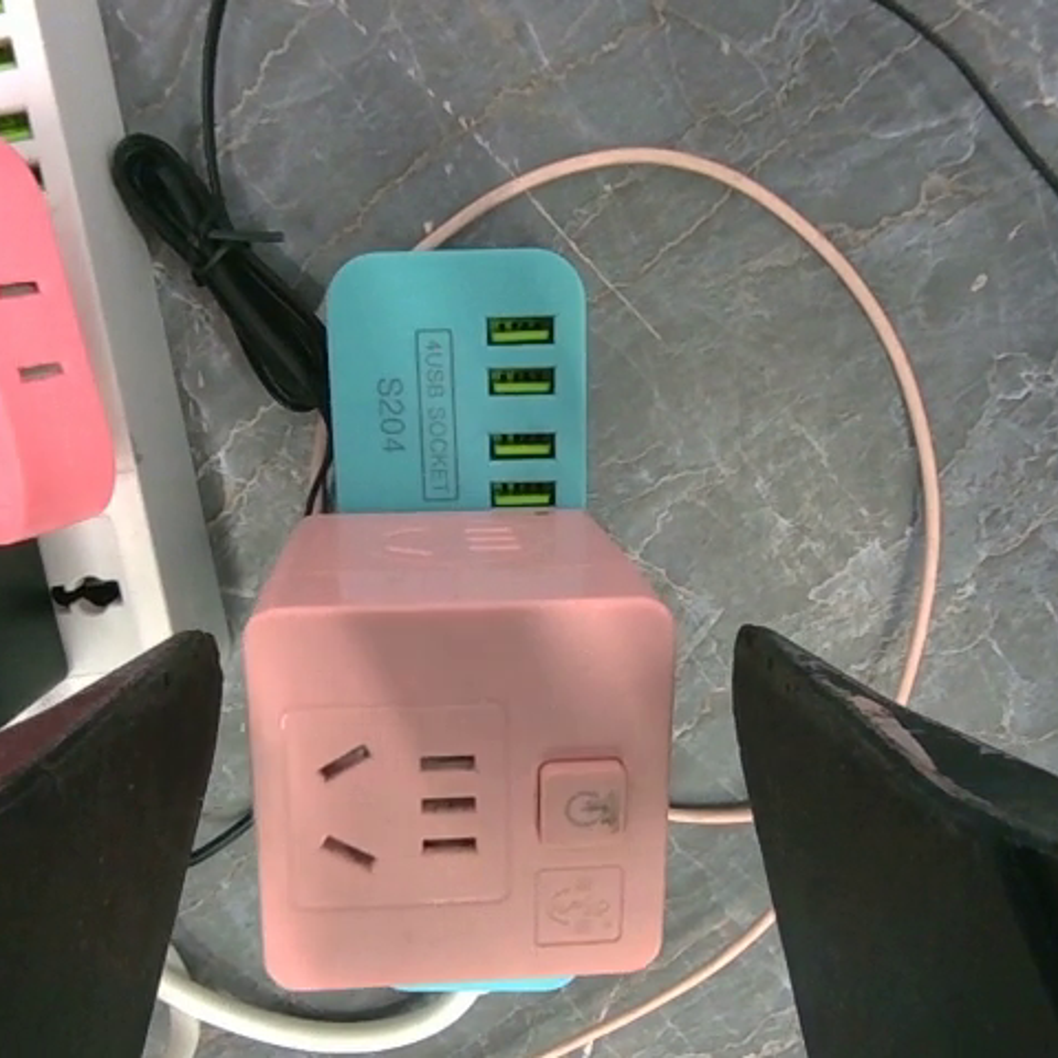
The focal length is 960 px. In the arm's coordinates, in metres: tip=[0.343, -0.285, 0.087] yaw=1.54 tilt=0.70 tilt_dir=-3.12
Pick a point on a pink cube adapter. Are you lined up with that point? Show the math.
Pink cube adapter: at (459, 644)
Going straight down, the gripper lands at: (471, 651)
Offset right in the picture ≈ 0.000 m
Offset up in the picture ≈ 0.007 m
Picture right, in the arm's axes = (cos(yaw), sin(yaw)) = (cos(1.54), sin(1.54)) = (0.031, 1.000)
Picture up, in the arm's axes = (-sin(yaw), cos(yaw)) = (-1.000, 0.031)
Move = offset right × picture right + offset up × picture up = 0.000 × (0.031, 1.000) + 0.007 × (-1.000, 0.031) = (-0.007, 0.000) m
Target = tip + move = (0.343, -0.285) + (-0.007, 0.000) = (0.336, -0.285) m
Distance to move = √((-0.007)² + 0.000²) = 0.007 m
Lined up (within 0.02 m)? 0.007 < 0.02, so yes
